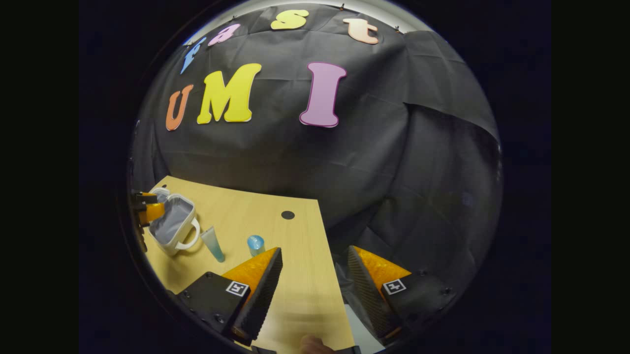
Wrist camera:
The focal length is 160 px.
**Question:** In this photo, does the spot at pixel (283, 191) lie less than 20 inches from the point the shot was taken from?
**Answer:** no

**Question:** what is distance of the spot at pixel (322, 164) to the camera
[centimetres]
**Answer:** 78.2

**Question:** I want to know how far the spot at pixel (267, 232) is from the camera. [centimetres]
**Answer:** 58.7

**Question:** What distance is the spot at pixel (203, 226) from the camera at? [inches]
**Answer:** 20.1

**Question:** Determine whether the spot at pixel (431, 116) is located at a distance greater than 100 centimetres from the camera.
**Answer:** no

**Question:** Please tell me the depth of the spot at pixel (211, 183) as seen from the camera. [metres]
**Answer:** 0.748

